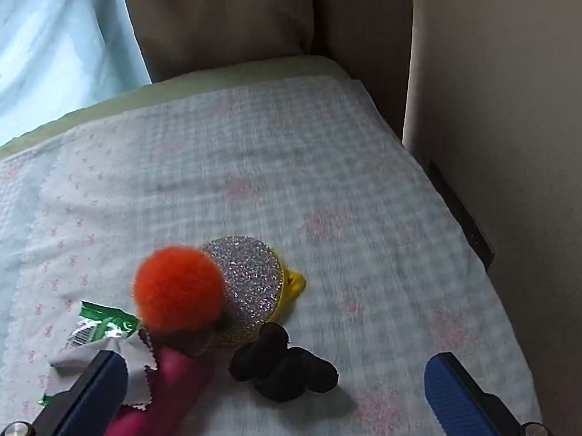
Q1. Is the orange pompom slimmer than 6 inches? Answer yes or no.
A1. yes

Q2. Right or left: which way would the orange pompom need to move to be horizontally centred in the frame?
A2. right

